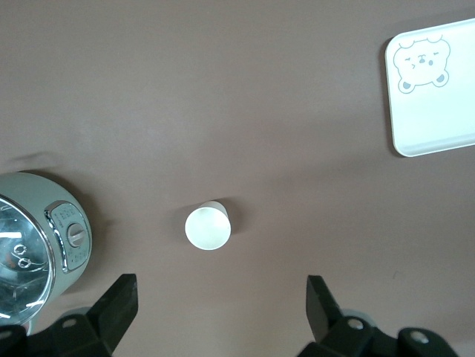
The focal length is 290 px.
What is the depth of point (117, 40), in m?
0.510
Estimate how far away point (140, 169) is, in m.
0.553
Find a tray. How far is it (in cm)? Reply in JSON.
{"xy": [429, 61], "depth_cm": 51.8}
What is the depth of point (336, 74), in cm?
52.4
